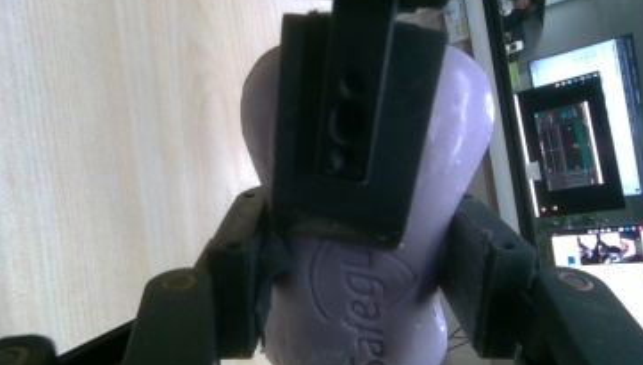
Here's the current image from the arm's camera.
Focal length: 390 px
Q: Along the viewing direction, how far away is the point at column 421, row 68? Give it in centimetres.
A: In camera coordinates, the point at column 421, row 68 has a depth of 6.2cm.
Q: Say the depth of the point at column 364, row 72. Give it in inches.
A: Looking through the camera, the point at column 364, row 72 is about 2.3in away.
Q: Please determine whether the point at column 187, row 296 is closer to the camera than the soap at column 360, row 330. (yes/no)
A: yes
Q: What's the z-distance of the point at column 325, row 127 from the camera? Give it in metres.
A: The distance from the camera to the point at column 325, row 127 is 0.063m.
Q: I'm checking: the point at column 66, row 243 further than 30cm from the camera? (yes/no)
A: no
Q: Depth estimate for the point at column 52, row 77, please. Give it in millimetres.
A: The distance between the lens and the point at column 52, row 77 is 179mm.
